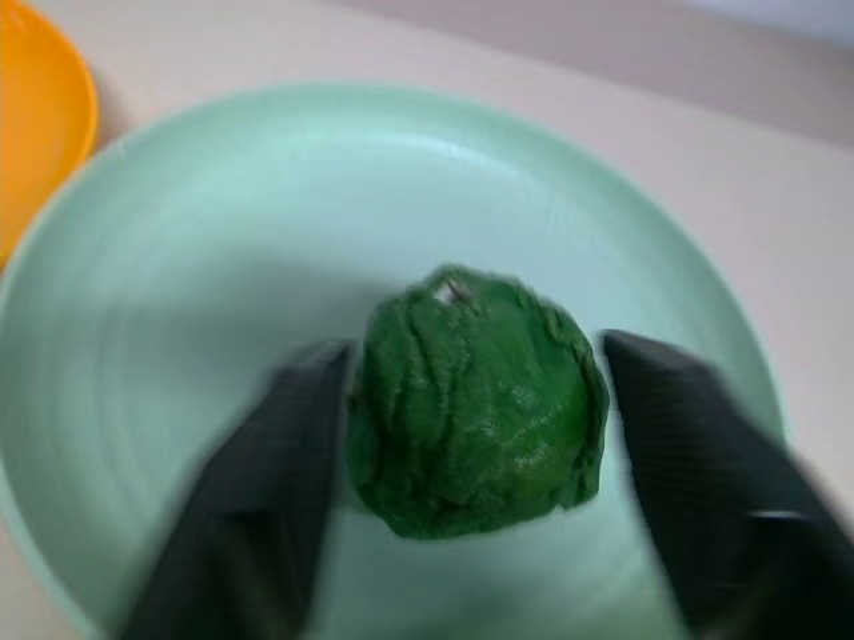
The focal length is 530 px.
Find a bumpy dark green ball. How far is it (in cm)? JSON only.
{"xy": [473, 400], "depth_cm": 8.9}
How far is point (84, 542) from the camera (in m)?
0.104
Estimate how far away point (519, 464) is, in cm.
8.7
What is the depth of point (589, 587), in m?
0.115
